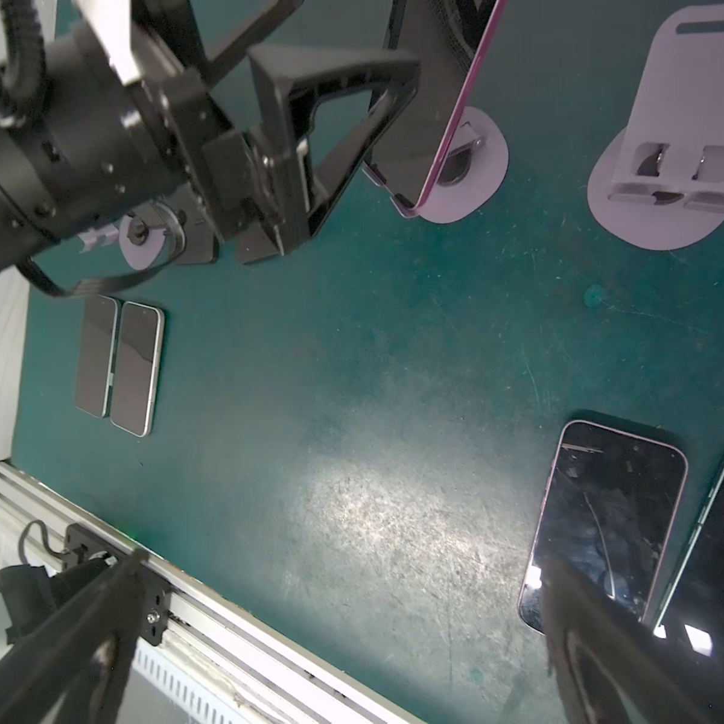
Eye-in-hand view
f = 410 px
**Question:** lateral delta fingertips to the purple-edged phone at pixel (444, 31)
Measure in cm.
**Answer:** right 5.8

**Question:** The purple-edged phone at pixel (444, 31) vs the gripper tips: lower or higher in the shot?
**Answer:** higher

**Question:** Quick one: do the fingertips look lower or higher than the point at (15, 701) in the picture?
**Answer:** higher

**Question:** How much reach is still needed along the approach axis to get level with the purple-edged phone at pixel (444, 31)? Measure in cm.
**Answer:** 20.7

